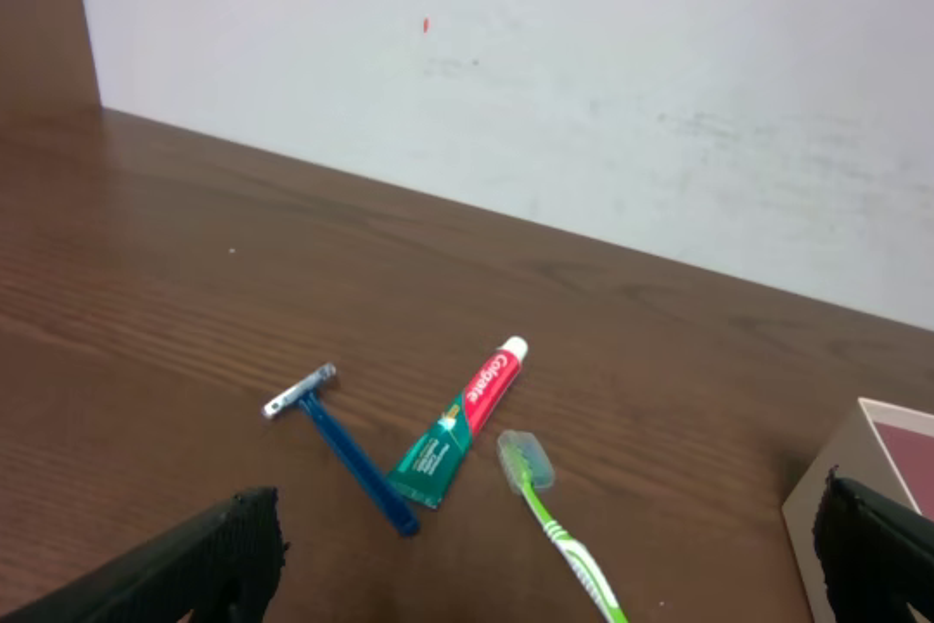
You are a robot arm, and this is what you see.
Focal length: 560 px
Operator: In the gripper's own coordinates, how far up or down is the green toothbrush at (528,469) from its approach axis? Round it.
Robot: The gripper's vertical error to the green toothbrush at (528,469), expressed in its own frame, is 6 in down.
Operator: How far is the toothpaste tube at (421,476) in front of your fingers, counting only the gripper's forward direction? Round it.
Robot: Along the gripper's pointing direction, the toothpaste tube at (421,476) lies ahead of the fingertips by 6 in.
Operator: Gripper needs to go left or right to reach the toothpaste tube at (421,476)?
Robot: Relative to my fingers, the toothpaste tube at (421,476) is on my left.
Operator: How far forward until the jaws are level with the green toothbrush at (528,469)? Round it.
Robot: The fingertips would draw level with the green toothbrush at (528,469) after a forward move of 7 in.
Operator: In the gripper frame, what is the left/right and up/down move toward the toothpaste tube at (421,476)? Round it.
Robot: Aligning the claw with the toothpaste tube at (421,476) in gripper coordinates takes 2 in left and 5 in down.
